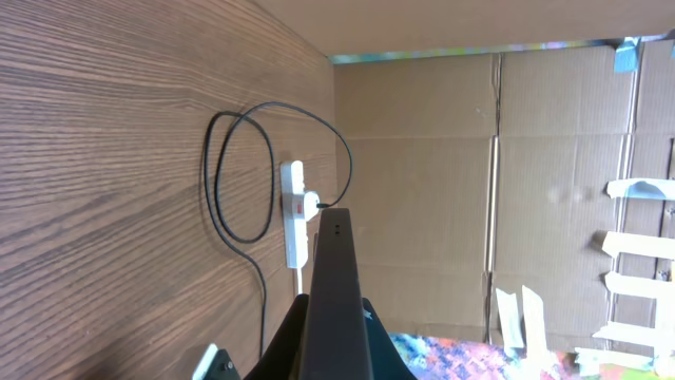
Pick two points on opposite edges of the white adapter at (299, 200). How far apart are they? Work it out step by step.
Physical size: about 20.7 cm
Endpoints: (298, 160), (303, 265)
Size in the image = sqrt((303 - 298)^2 + (265 - 160)^2) = 105 px
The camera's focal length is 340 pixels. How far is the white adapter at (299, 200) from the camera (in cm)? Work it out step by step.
Depth = focal length * physical size / size in the image = 340 * 20.7 / 105 = 67.0 cm
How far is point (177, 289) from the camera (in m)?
0.37
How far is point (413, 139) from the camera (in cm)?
94.8
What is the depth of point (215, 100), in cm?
43.7
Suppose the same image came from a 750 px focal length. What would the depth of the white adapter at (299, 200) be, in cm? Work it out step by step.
Depth = focal length * physical size / size in the image = 750 * 20.7 / 105 = 147.9 cm
